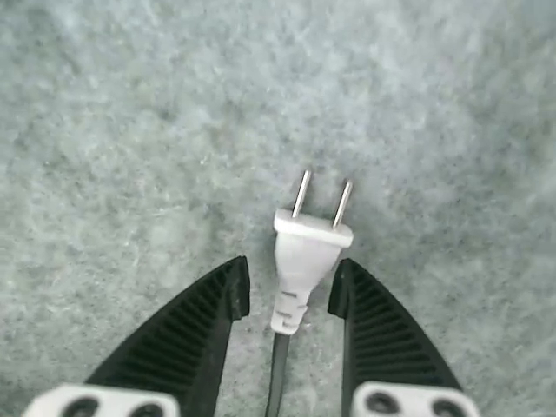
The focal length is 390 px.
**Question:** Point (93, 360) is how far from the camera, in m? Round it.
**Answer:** Roughly 0.15 m.

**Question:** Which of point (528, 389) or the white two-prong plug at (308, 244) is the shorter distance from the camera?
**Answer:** The white two-prong plug at (308, 244).

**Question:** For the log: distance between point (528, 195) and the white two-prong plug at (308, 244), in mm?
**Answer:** Roughly 70 mm.

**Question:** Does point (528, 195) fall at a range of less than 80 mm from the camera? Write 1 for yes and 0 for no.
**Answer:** 0

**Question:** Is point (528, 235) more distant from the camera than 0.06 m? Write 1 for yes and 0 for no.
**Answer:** 1

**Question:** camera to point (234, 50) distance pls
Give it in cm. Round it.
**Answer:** Roughly 10 cm.

